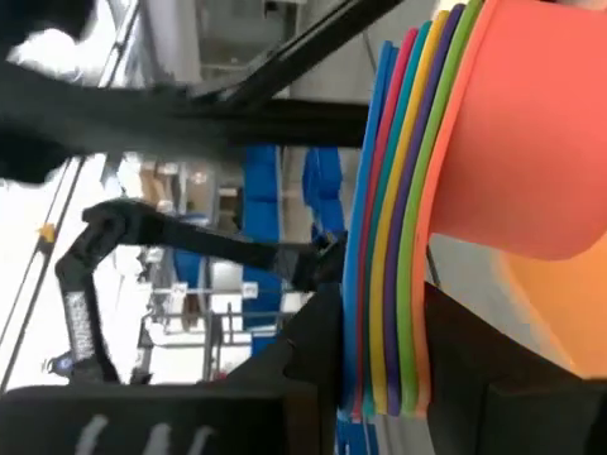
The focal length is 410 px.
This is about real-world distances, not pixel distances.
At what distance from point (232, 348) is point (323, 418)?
3.213m

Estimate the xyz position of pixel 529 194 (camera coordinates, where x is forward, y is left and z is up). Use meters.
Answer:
(0.097, -0.055, 0.008)

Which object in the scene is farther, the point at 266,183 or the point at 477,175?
the point at 266,183

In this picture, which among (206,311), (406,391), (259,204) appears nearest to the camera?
(406,391)

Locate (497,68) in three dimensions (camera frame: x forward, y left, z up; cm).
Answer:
(8.8, -4.3, 3.5)

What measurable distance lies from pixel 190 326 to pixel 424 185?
3.270 meters

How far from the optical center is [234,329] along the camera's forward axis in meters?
3.098

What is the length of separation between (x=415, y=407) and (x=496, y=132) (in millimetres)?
63

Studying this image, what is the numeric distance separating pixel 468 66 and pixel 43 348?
3.384 m

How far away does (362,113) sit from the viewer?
14.47 inches

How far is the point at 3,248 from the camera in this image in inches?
124.04

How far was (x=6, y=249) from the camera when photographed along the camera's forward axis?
3.165 m

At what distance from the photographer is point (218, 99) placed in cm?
33.2

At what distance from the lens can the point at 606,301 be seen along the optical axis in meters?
0.219

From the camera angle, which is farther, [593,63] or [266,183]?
[266,183]

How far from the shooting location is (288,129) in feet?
1.180

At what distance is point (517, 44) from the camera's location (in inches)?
3.45
